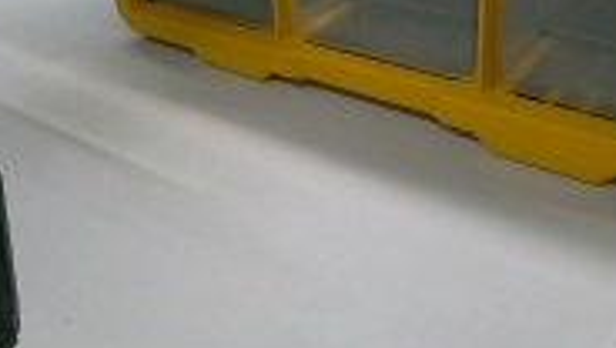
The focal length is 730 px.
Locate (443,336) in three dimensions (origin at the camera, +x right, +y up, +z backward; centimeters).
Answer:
(4.5, -5.4, -24.5)

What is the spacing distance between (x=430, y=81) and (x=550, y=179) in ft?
0.24

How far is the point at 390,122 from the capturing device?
14.21 inches

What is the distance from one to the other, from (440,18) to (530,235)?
0.360 feet

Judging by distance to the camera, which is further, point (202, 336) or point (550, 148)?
point (550, 148)

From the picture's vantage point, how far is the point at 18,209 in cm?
33.2

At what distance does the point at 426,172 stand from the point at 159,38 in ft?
0.77

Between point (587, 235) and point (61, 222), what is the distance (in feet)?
0.72

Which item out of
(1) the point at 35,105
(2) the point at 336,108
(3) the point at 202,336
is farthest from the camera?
(1) the point at 35,105

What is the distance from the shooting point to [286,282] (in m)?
0.27

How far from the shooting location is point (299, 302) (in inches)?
10.41

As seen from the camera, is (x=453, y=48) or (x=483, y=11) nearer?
(x=483, y=11)

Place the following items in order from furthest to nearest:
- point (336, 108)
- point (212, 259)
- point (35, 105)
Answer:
1. point (35, 105)
2. point (336, 108)
3. point (212, 259)

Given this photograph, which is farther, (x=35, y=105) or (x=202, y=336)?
(x=35, y=105)

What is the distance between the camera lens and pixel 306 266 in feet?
0.92

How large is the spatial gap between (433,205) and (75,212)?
0.16 meters

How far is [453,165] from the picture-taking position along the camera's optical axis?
32.5 cm

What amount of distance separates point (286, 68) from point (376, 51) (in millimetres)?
55

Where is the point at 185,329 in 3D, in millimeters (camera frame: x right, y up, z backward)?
(-43, -55, -260)

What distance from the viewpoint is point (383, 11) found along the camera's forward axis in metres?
0.35

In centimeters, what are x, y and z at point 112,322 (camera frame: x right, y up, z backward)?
(-7.1, -5.4, -26.6)

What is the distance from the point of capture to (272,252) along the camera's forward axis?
289 mm

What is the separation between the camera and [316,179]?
32.8cm
